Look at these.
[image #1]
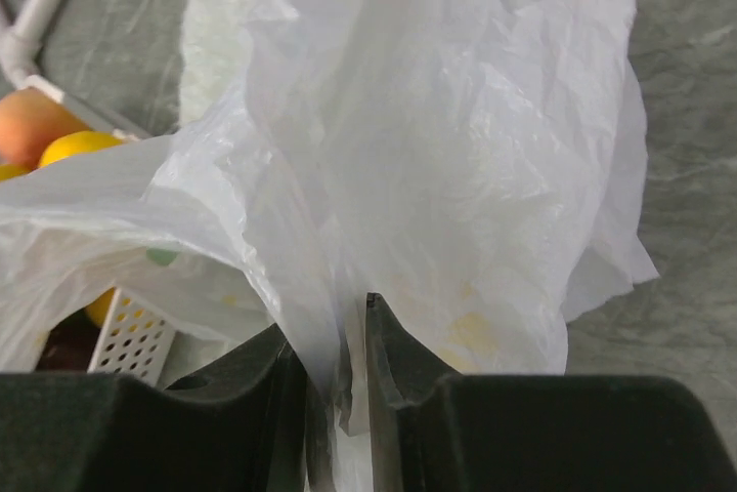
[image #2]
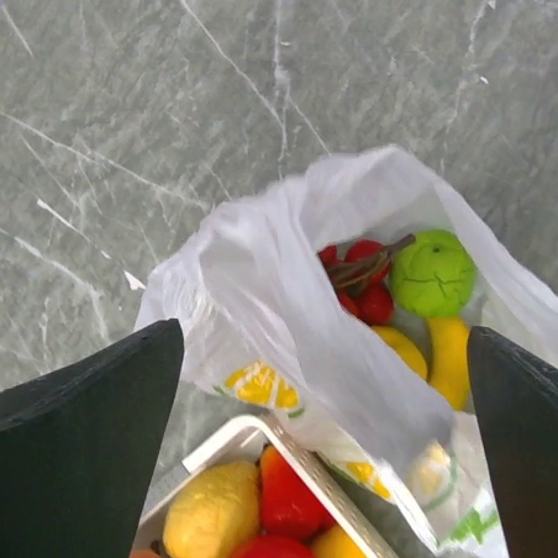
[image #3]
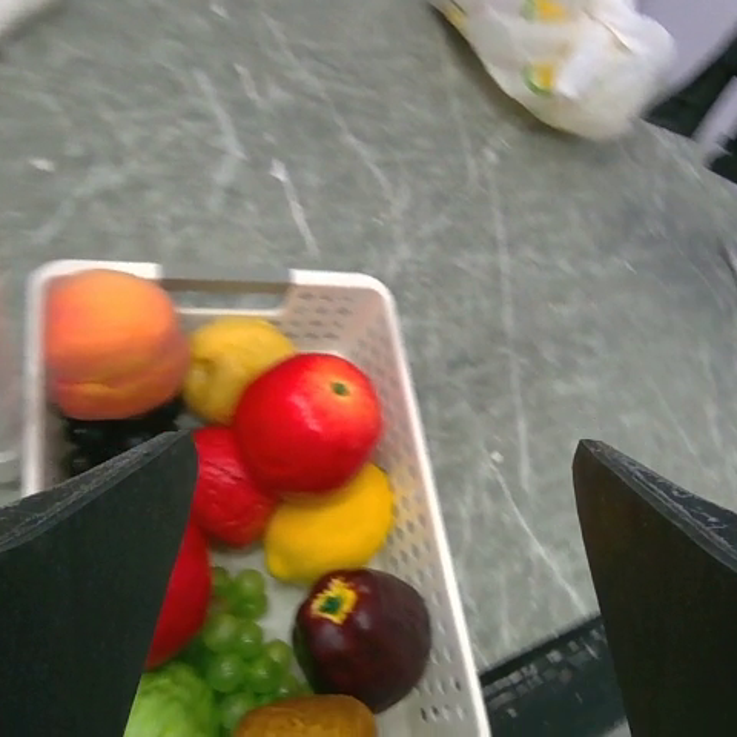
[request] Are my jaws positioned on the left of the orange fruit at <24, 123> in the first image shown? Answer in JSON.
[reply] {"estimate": false}
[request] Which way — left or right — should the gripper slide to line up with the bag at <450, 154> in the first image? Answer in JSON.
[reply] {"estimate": "right"}
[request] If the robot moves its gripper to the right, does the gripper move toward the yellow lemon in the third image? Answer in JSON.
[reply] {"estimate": false}
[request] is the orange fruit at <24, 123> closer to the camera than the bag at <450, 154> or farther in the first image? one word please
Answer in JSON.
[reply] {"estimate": "farther"}
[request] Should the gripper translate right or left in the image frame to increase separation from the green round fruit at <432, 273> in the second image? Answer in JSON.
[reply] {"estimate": "left"}
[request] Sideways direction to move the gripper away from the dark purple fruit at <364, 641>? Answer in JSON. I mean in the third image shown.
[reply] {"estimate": "right"}
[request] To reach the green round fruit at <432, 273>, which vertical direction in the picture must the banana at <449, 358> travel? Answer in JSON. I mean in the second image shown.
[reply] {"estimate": "up"}
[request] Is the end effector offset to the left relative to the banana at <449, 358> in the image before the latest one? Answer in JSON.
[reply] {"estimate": true}
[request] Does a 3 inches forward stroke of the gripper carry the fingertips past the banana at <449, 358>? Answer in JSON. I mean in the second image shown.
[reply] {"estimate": false}
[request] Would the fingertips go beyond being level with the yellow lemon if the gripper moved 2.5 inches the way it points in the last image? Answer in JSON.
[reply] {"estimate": false}
